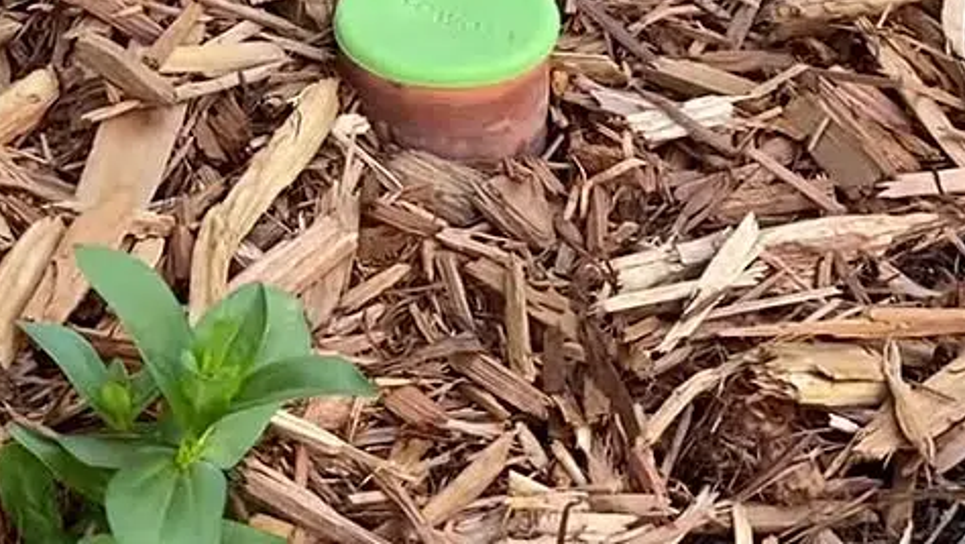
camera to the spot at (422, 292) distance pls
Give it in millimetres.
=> 1007
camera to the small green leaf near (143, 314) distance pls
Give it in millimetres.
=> 912
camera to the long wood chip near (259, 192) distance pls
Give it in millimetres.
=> 1014
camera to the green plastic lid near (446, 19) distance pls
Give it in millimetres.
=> 1052
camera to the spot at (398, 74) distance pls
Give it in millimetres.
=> 1036
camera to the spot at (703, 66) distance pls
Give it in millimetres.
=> 1094
